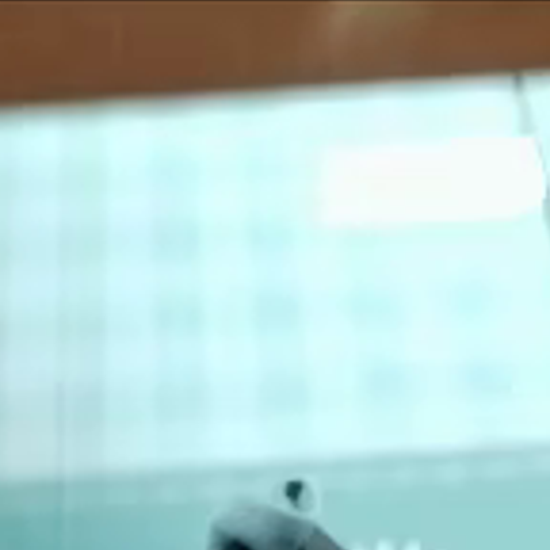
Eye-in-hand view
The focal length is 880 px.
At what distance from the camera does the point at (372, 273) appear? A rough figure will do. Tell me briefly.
Roughly 74 cm from the viewpoint.
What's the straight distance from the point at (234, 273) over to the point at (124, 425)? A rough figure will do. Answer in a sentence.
I'd say 16 cm.
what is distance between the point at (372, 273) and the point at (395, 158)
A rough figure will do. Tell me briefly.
About 12 cm.
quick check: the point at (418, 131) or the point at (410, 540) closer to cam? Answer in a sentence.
The point at (410, 540) is closest.
